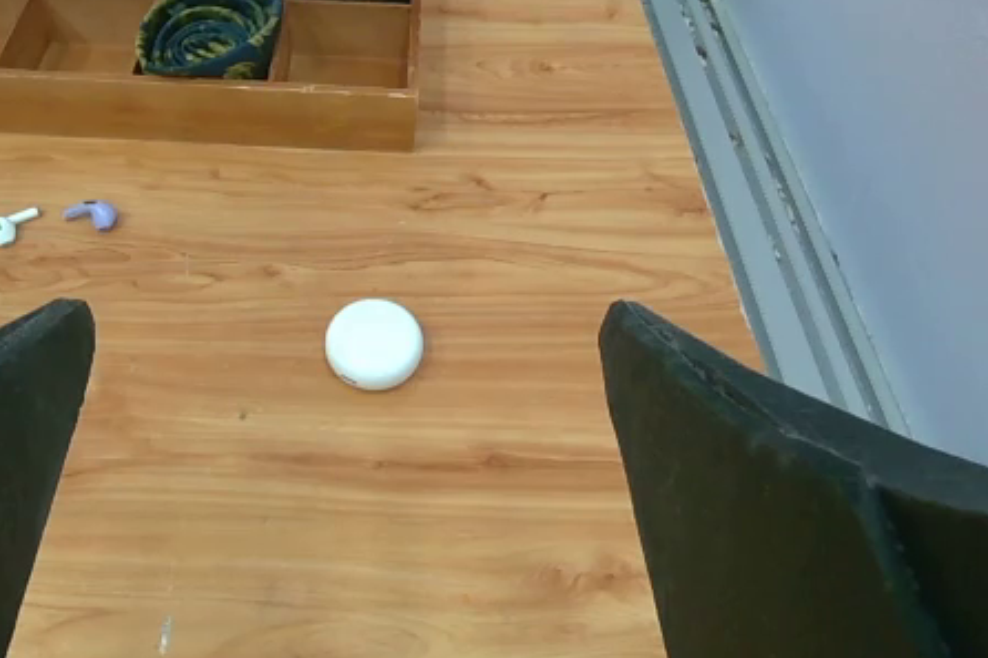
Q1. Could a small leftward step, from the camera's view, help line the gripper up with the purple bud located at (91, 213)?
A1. yes

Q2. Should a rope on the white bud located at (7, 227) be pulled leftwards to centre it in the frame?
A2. no

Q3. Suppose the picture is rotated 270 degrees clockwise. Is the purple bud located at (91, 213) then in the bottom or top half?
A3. bottom

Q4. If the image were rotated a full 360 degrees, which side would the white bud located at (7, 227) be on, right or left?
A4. left

